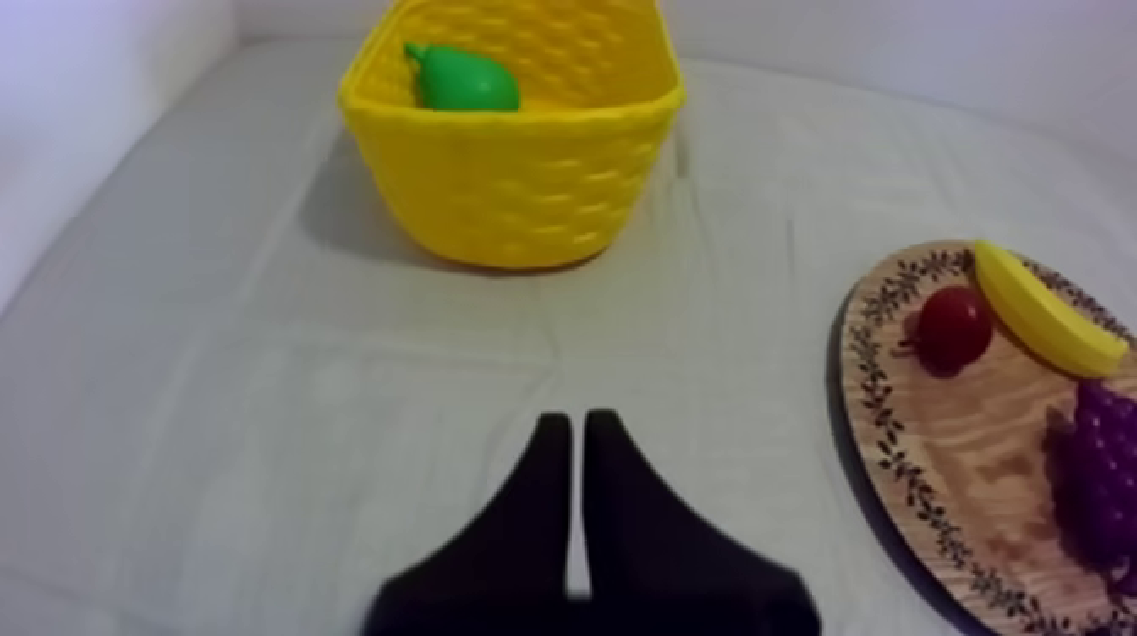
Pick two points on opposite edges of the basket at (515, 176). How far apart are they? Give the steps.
Real span ≈ 17.2 cm
Opposite edges: (354, 135), (667, 135)
Apparent span = 667 - 354 = 313 px
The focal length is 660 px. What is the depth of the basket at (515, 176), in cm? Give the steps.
Depth = focal length × real span / apparent span = 660 × 17.2 / 313 = 36.3 cm
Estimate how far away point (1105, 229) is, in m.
0.483
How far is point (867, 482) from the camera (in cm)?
30.7
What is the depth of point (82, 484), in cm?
28.4
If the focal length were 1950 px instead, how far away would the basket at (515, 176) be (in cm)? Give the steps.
Depth = focal length × real span / apparent span = 1950 × 17.2 / 313 = 107.2 cm
